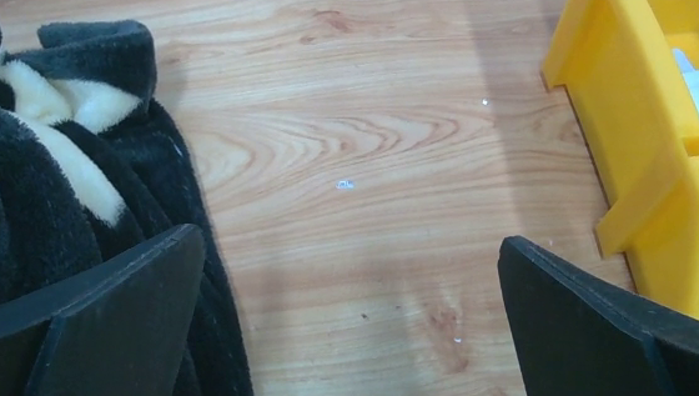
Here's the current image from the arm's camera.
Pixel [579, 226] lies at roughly 23.3 cm from the camera.
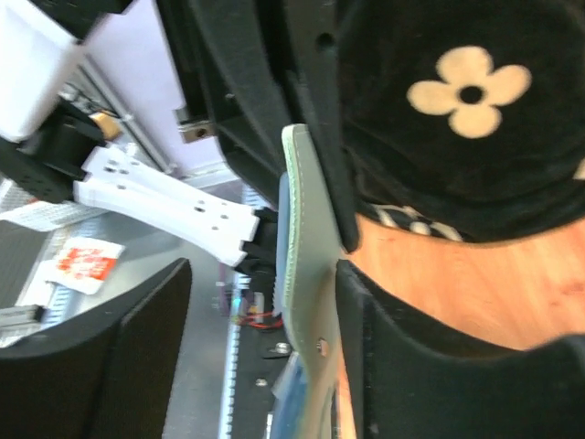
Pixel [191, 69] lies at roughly 16.9 cm from the camera.
